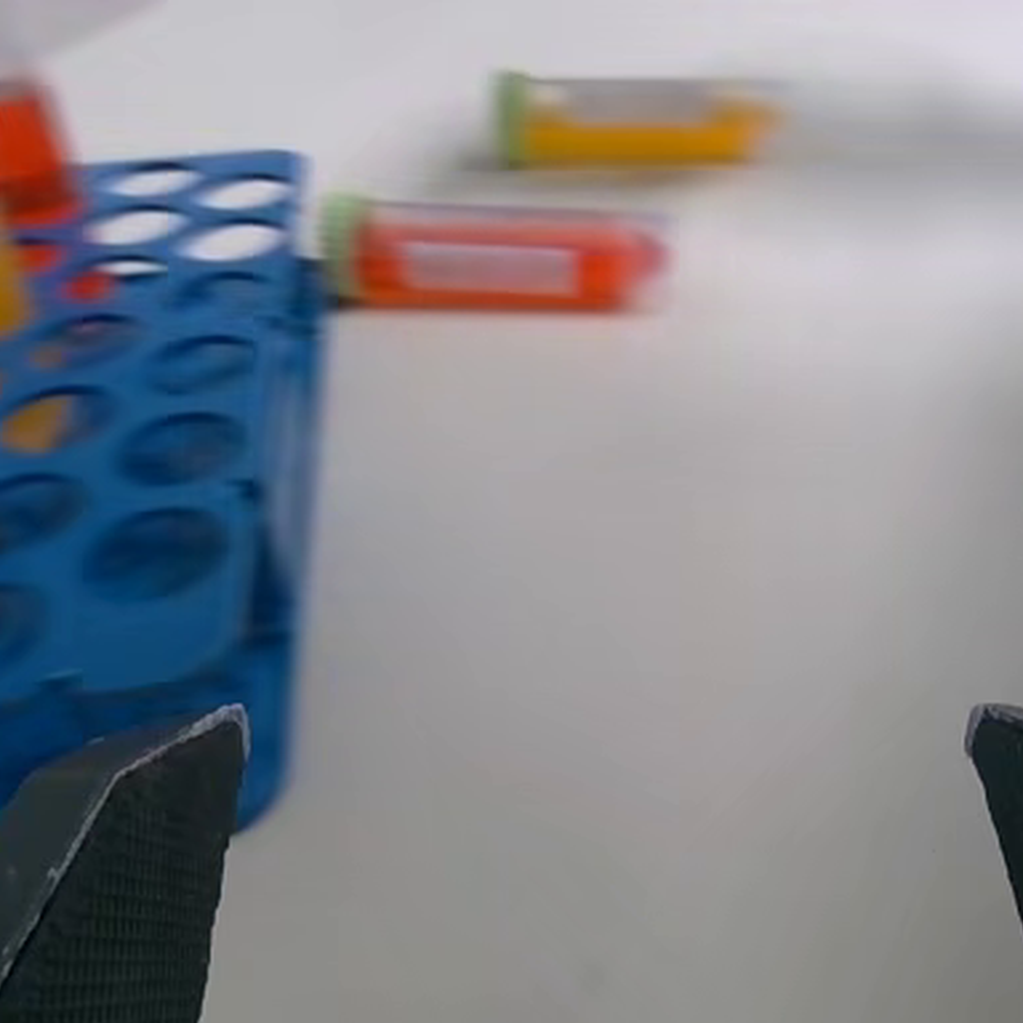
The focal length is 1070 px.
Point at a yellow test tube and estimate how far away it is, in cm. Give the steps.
Pixel: (552, 121)
Edges: (494, 119), (779, 119)
Span in the image = 779 - 494 = 285 px
True span ≈ 11.7 cm
Distance from the camera = focal length × true span / span in the image = 1070 × 11.7 / 285 = 43.9 cm
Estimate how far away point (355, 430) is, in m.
0.311
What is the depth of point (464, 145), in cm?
46.1
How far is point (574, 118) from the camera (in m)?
0.432
